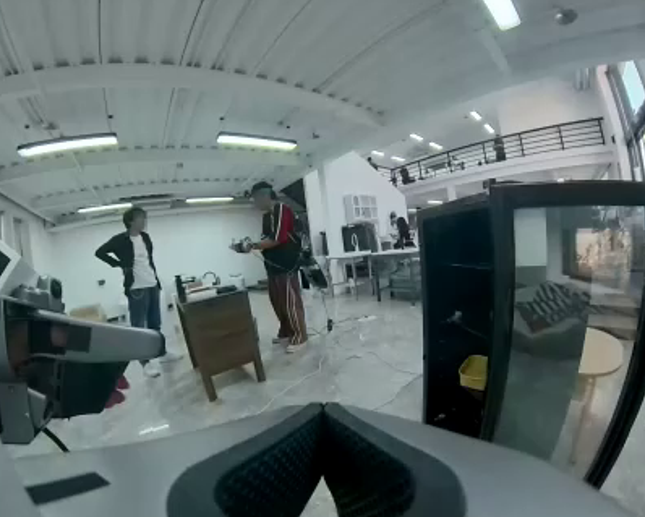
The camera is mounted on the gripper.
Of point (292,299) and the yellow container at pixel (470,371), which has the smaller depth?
The yellow container at pixel (470,371) is nearer.
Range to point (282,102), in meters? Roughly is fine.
Approximately 2.86 m.
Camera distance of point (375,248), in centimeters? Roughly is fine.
449 cm.
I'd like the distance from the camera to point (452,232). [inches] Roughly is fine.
28 in.
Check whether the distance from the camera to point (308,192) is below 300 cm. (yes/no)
no
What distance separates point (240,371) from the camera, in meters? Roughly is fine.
1.94 m.
